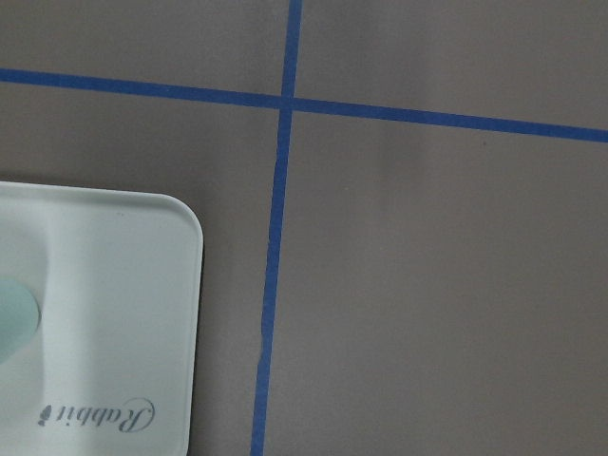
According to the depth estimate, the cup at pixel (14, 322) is 30 cm from the camera.
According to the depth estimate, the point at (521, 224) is 36 cm from the camera.
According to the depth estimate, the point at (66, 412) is 34 cm from the camera.
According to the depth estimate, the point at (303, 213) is 35 cm from the camera.
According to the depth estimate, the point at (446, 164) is 36 cm from the camera.
